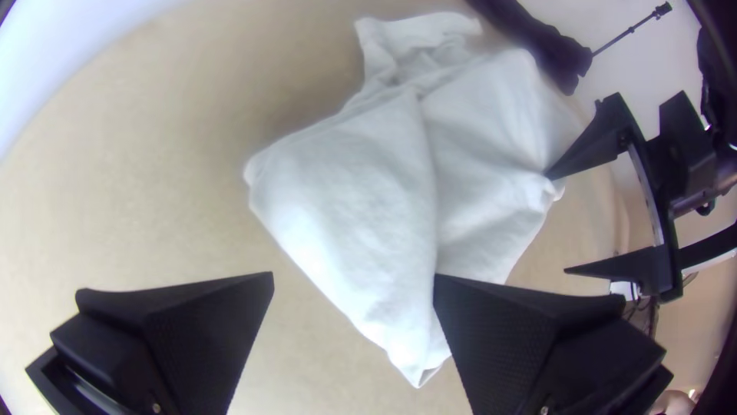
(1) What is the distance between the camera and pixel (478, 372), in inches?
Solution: Its depth is about 2.6 in.
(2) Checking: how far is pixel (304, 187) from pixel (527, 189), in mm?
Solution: I'd say 133 mm.
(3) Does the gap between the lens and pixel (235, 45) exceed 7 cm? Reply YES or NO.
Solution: YES
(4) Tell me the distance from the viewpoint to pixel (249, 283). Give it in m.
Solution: It's 0.086 m away.
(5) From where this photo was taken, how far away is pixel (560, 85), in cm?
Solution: Roughly 32.5 cm.
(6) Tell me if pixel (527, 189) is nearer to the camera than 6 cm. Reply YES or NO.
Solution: NO
